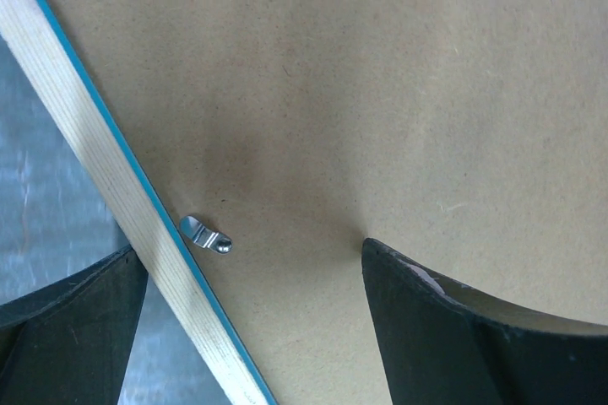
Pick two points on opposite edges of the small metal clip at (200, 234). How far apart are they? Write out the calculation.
Real size ≈ 2.3 cm
Endpoints: (180, 222), (230, 251)
Size in pixels = √((230 - 180)² + (251 - 222)²) = 58 px
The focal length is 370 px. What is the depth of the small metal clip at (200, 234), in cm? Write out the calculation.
Distance = focal length · real size / size in pixels = 370 · 2.3 / 58 = 14.7 cm
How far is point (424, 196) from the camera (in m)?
0.151
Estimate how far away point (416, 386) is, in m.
0.098
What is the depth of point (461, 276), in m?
0.163
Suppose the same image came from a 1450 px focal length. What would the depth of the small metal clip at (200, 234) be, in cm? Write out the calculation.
Distance = focal length · real size / size in pixels = 1450 · 2.3 / 58 = 57.5 cm
